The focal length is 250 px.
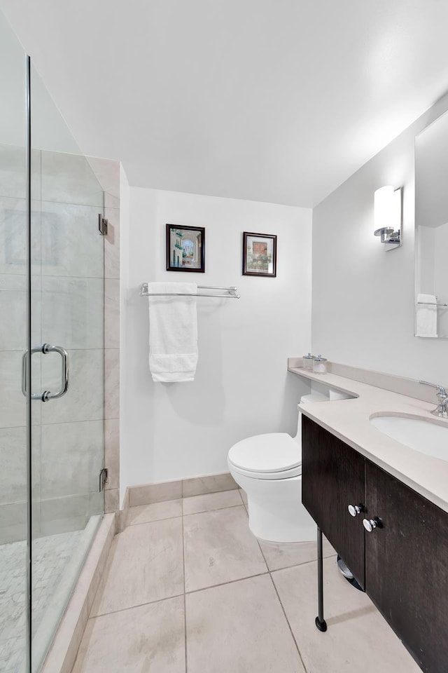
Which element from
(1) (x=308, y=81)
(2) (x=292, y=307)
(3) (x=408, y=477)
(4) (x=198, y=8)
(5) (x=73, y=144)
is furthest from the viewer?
(2) (x=292, y=307)

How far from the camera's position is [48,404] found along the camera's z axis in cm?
105

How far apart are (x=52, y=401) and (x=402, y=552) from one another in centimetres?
125

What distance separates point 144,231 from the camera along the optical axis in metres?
1.64

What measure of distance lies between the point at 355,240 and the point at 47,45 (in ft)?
5.18

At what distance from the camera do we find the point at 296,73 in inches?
36.1

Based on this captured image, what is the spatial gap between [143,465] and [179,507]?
35 centimetres

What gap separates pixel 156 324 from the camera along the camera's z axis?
1583mm

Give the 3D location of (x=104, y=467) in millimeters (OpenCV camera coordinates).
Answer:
(-686, 754, 1439)

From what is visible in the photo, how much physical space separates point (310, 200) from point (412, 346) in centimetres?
123

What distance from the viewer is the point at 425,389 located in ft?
3.59

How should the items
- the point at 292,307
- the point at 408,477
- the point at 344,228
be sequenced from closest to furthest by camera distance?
1. the point at 408,477
2. the point at 344,228
3. the point at 292,307

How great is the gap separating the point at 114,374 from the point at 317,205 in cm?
183

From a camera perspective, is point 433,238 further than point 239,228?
No

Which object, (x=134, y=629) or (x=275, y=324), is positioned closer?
(x=134, y=629)

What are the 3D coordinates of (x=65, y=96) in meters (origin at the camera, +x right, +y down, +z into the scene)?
(-0.64, -0.97, 1.01)

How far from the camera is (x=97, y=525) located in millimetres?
1351

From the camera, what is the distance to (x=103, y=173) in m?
1.41

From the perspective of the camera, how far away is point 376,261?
1367mm

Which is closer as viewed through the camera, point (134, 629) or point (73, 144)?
point (134, 629)

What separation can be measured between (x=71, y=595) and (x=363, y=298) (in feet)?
6.41

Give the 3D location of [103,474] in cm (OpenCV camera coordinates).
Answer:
(-68, 78, 143)

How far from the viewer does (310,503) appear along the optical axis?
0.94 meters
